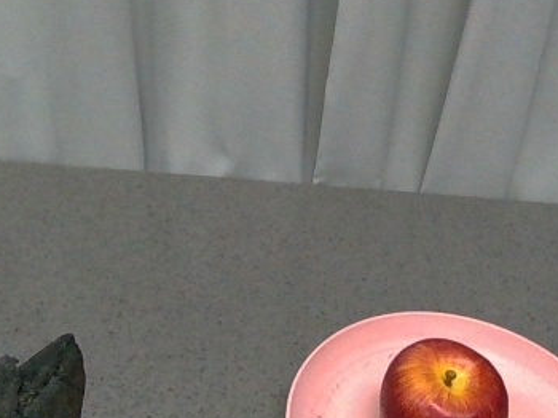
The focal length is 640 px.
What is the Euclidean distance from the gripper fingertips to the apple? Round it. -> The fingertips are 31 cm from the apple.
